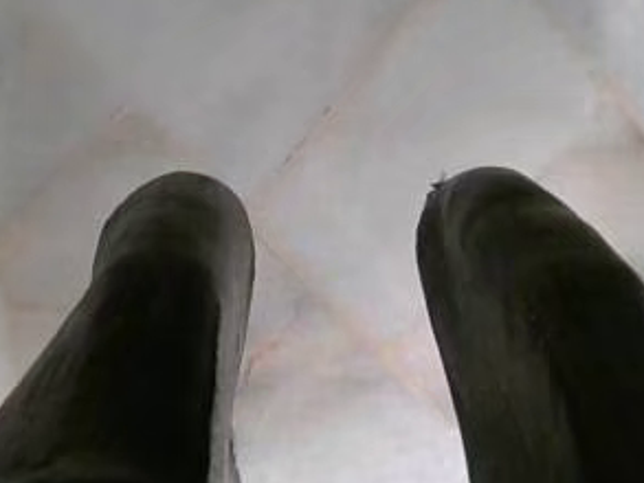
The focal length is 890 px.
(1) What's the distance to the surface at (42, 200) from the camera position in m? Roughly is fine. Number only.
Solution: 0.60
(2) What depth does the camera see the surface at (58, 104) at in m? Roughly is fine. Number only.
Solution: 0.60
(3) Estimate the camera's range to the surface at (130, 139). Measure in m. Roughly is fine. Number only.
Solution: 0.61
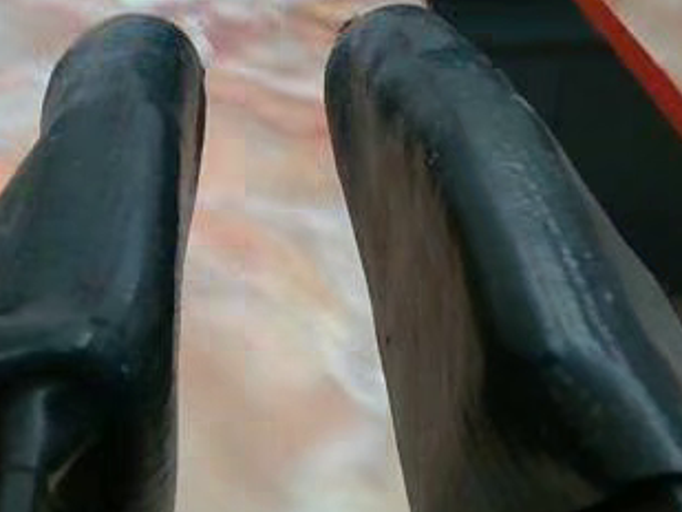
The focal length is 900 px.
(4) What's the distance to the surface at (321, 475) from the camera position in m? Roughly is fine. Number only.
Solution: 0.24
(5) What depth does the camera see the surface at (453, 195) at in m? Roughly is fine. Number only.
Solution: 0.07
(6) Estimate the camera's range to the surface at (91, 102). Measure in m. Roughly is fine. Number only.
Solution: 0.07
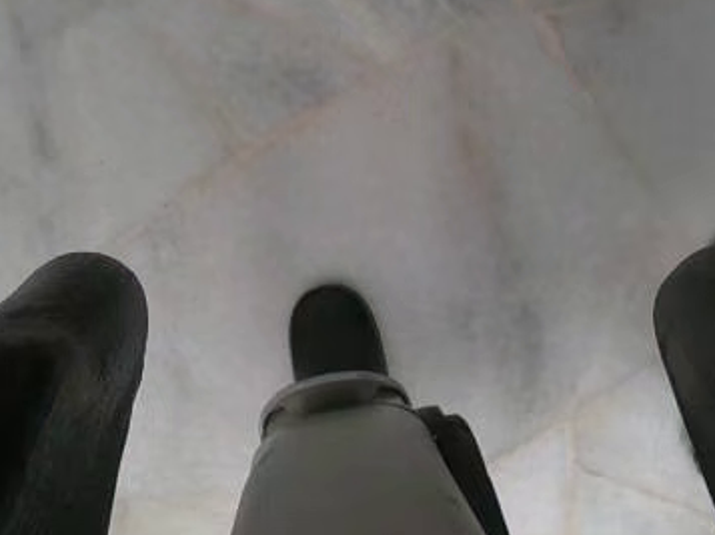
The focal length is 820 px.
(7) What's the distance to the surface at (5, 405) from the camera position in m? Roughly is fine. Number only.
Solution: 0.07
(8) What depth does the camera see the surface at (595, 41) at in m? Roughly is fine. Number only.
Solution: 0.58
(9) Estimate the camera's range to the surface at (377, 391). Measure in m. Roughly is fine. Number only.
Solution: 0.40
